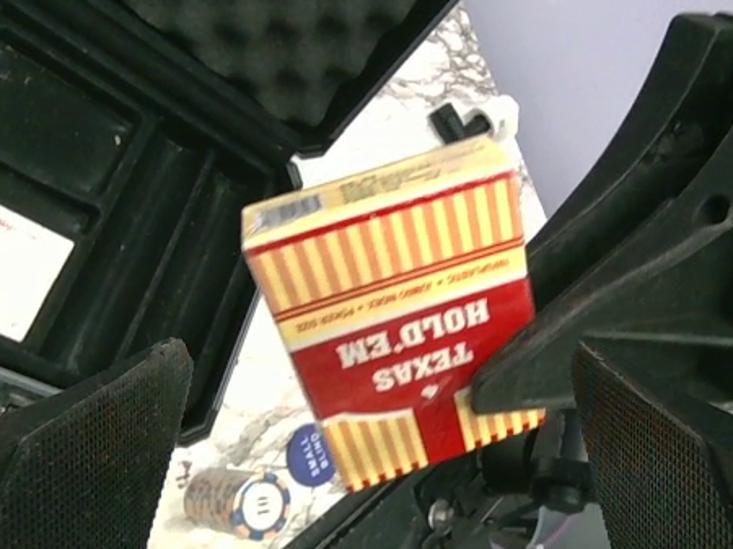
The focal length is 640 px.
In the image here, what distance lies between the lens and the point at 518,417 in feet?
0.616

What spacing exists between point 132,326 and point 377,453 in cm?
26.7

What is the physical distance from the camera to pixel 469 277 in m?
0.160

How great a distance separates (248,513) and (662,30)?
610 millimetres

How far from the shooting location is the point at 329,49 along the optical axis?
455 millimetres

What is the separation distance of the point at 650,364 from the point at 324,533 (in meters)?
0.379

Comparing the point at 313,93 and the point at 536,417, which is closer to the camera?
the point at 536,417

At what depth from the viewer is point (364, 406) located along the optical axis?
0.175m

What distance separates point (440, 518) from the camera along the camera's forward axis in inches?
22.12

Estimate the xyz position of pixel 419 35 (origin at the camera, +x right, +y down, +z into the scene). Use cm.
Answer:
(3.8, -16.8, 44.5)

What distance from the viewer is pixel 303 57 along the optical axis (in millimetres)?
455

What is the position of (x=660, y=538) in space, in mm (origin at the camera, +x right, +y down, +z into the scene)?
(46, 42, 97)

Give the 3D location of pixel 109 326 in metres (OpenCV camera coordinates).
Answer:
(-0.160, 0.033, 0.409)

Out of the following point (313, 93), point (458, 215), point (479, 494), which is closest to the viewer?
point (458, 215)

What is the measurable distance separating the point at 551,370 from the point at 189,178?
350mm

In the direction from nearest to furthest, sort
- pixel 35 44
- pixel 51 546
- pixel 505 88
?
1. pixel 51 546
2. pixel 35 44
3. pixel 505 88

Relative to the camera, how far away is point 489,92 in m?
0.751

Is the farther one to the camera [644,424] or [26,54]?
[26,54]

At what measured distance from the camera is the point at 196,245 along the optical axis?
45.8cm

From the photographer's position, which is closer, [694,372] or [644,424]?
[644,424]

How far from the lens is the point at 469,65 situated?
73.2 centimetres

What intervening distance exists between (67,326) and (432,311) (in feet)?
0.983

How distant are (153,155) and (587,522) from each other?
59.7 centimetres
